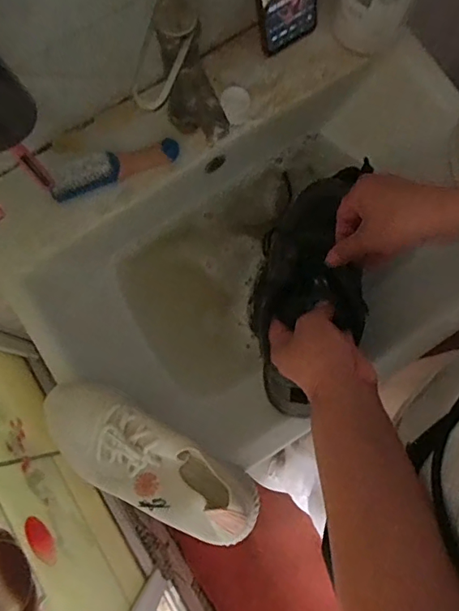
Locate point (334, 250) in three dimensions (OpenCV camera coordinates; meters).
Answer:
(0.106, -0.055, 0.483)

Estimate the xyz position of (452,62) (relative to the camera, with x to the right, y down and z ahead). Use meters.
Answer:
(0.506, -0.552, 1.092)

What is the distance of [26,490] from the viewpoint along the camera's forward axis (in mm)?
748

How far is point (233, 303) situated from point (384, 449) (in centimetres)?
35.1

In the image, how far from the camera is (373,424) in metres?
0.359

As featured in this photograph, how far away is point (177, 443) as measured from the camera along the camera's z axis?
0.471 meters

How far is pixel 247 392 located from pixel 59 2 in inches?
18.85

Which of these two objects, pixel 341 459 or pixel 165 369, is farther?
pixel 165 369

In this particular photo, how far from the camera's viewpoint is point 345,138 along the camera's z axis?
2.294ft

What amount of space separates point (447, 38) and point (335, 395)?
1.014 meters

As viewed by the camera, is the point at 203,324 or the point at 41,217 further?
the point at 203,324

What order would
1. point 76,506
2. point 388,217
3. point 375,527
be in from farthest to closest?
point 76,506, point 388,217, point 375,527

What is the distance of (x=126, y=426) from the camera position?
489 mm

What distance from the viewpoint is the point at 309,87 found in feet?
2.072

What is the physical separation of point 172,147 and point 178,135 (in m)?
0.031

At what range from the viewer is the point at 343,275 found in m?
0.486

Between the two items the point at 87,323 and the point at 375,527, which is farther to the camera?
the point at 87,323

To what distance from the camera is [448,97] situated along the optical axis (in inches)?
25.13

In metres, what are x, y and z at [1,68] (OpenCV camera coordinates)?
(-0.172, -0.179, 0.362)

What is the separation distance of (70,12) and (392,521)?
51.4cm

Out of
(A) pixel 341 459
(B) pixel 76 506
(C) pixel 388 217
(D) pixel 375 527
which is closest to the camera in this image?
(D) pixel 375 527

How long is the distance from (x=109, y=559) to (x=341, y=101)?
872 mm

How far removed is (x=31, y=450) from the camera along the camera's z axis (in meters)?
0.833
